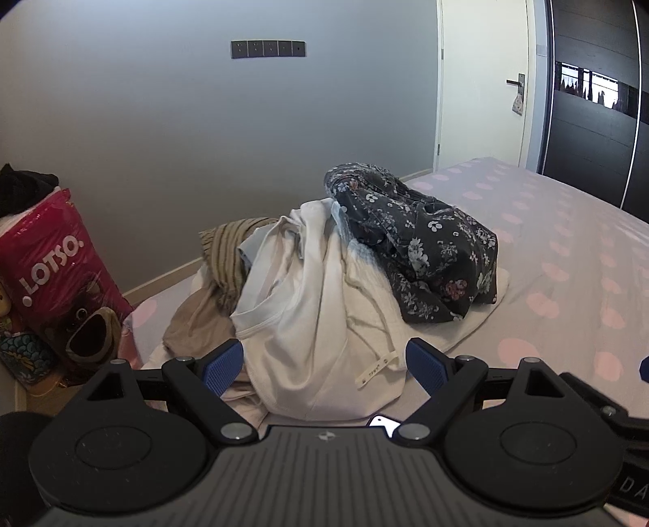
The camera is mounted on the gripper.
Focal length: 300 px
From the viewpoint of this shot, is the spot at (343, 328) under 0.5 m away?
Yep.
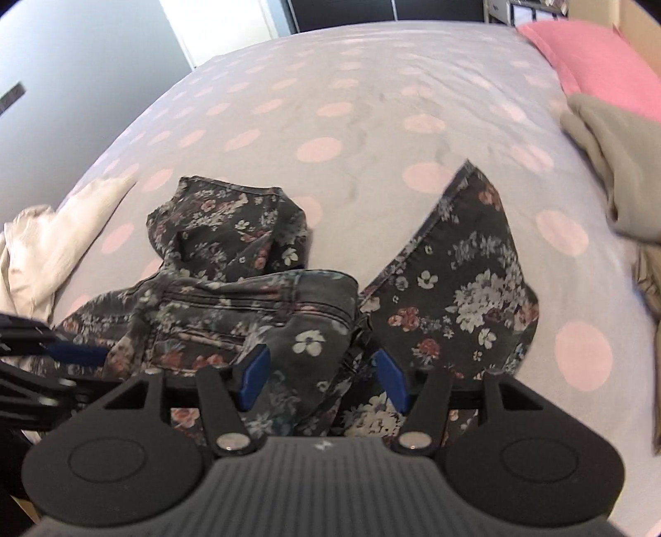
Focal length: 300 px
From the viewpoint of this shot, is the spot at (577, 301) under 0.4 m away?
Yep.
